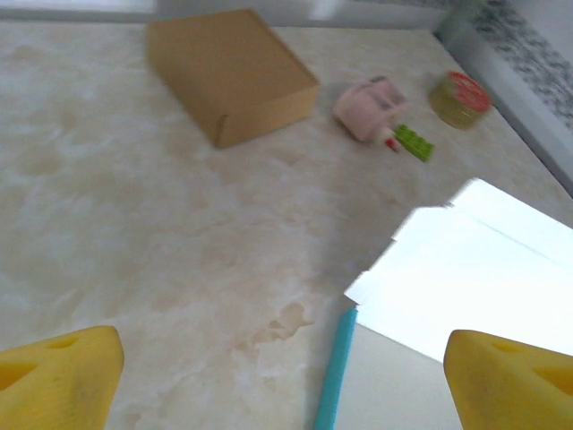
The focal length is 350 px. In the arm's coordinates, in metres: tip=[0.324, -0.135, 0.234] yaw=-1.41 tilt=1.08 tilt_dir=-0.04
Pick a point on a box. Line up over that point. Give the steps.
Box: pixel (224, 63)
Spot straight below the gripper: (184, 413)
Error right in the picture: about -0.017 m (measured parallel to the ground, though from here the point appears right of the landing spot)
Error up in the picture: about 0.346 m
Picture right, in the arm's axes = (cos(yaw), sin(yaw)) = (cos(-1.41), sin(-1.41)) = (0.160, -0.987)
Picture up, in the arm's axes = (-sin(yaw), cos(yaw)) = (0.987, 0.160)
Move = error right * picture right + error up * picture up = -0.017 * (0.160, -0.987) + 0.346 * (0.987, 0.160) = (0.339, 0.072) m
Goal = tip + move = (0.324, -0.135) + (0.339, 0.072) = (0.663, -0.063) m
Distance to move = sqrt(0.339^2 + 0.072^2) = 0.347 m
Lined up to begin with (within 0.02 m)? 0.347 >= 0.02, so no
